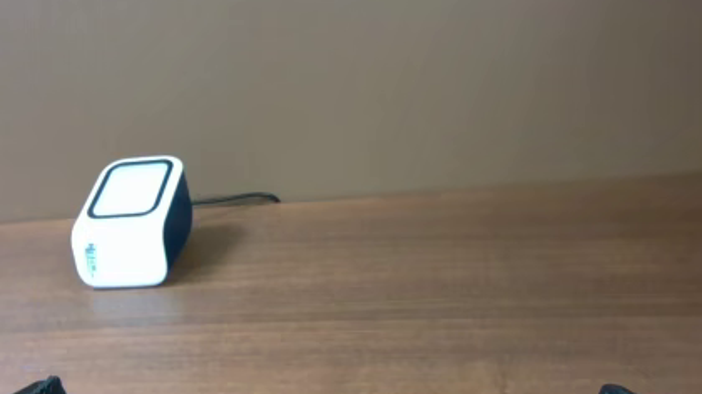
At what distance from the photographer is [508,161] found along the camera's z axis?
0.622 meters

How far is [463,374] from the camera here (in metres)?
0.359

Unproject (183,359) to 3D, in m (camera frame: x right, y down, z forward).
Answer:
(-0.125, 0.121, 0.395)

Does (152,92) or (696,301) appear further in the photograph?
(152,92)

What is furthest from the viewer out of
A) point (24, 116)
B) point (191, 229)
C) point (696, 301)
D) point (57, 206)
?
point (57, 206)

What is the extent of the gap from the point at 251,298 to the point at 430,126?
279 mm

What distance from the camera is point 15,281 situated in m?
0.526

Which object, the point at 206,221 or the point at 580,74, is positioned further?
the point at 206,221

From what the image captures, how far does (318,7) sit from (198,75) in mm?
151

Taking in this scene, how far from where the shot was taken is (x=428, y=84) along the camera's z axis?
0.588 m

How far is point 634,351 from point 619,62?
13.03 inches

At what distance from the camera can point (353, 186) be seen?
64.1 centimetres

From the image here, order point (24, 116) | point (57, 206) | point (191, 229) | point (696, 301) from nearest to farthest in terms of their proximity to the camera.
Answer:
point (696, 301), point (191, 229), point (24, 116), point (57, 206)

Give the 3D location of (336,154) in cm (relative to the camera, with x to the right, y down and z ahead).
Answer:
(-1.7, -4.9, 62.5)

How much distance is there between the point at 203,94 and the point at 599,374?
18.42 inches

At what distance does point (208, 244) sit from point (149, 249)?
0.092 meters

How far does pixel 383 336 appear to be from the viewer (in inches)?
15.84

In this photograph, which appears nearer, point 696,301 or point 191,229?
point 696,301

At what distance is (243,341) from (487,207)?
306 mm

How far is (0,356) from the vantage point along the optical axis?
41.6cm

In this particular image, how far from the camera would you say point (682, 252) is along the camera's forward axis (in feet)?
1.553

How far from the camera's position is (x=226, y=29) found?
0.568 m

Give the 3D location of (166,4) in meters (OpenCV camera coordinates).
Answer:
(-0.192, -0.200, 0.559)
